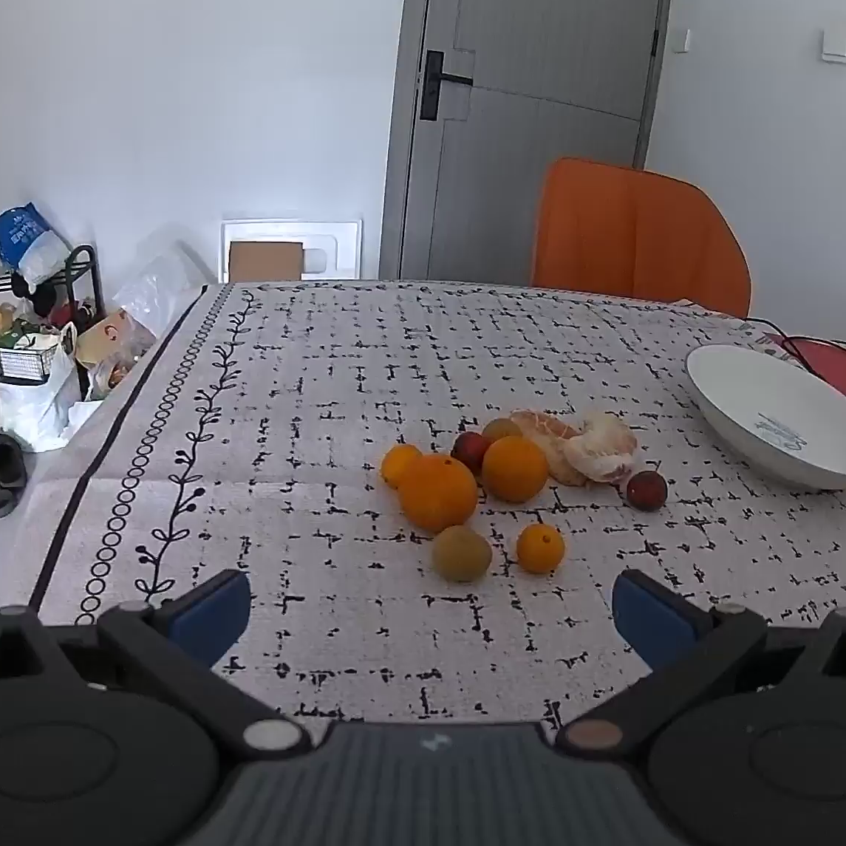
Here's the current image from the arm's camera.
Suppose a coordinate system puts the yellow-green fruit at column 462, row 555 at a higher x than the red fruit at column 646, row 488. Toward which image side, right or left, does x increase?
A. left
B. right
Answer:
A. left
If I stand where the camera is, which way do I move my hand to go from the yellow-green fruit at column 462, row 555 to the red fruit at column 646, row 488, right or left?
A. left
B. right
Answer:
B. right
